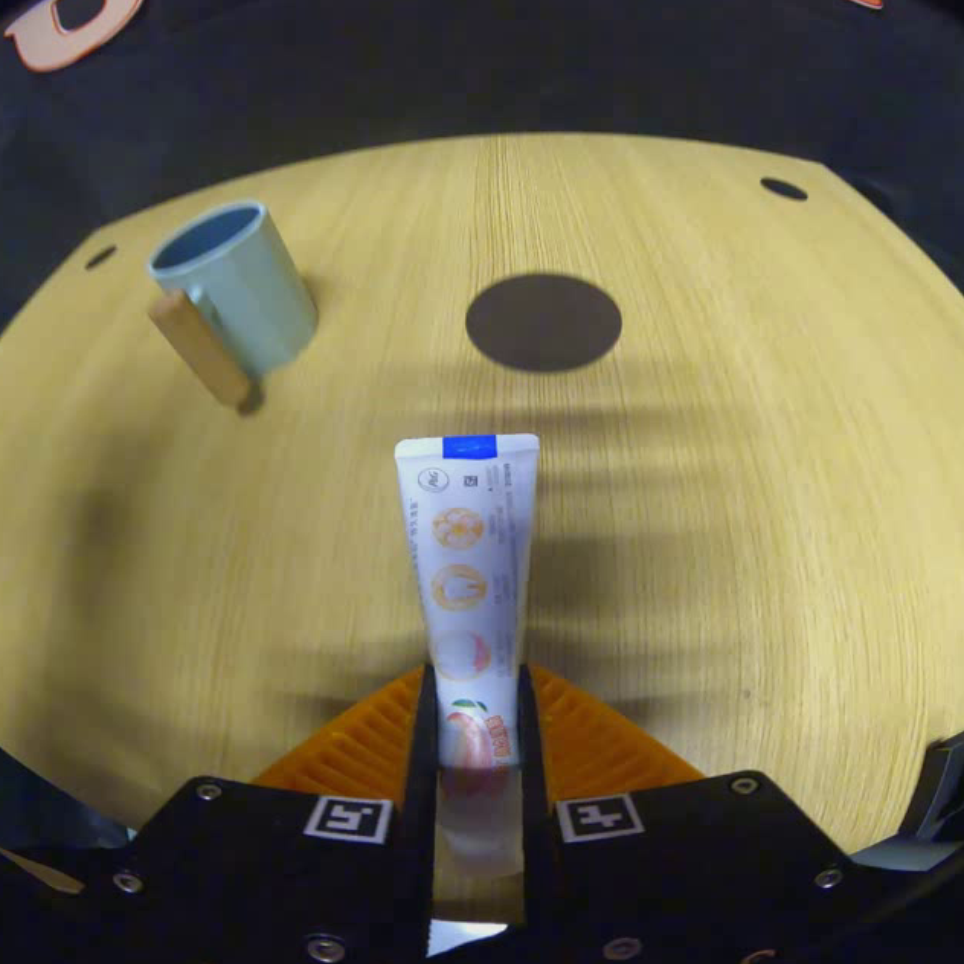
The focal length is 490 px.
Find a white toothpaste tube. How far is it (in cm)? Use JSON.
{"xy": [467, 539], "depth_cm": 11.1}
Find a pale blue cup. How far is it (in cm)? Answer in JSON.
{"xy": [235, 287], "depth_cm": 21.4}
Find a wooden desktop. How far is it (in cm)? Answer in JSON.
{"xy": [787, 508], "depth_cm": 18.6}
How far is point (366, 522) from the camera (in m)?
0.208
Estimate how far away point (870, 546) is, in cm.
16.9
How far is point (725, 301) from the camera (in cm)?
26.2
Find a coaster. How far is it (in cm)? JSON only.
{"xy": [543, 322], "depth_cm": 26.3}
